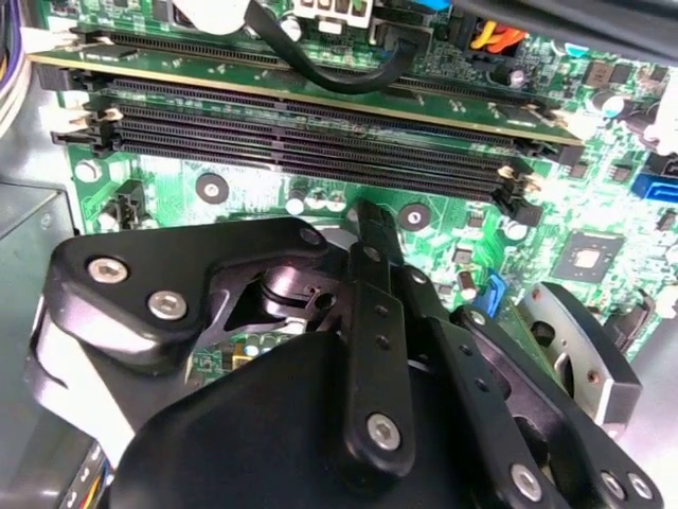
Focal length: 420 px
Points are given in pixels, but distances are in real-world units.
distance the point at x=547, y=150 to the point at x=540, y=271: 60 mm.
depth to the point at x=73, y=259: 69 mm.
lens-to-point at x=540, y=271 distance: 169 mm.
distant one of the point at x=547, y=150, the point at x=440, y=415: The point at x=547, y=150.
